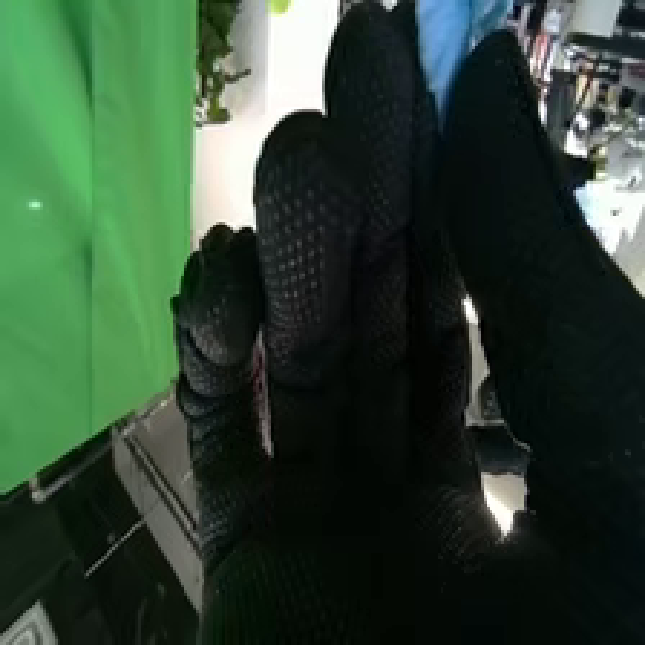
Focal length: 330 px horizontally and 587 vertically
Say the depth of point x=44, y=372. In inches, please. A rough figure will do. 44in
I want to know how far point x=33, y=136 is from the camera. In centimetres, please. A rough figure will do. 96cm
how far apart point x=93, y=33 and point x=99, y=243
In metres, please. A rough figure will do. 0.40m
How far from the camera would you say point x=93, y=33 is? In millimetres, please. 1024mm
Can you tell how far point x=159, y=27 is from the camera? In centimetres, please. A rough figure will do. 119cm
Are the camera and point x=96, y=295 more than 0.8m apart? yes
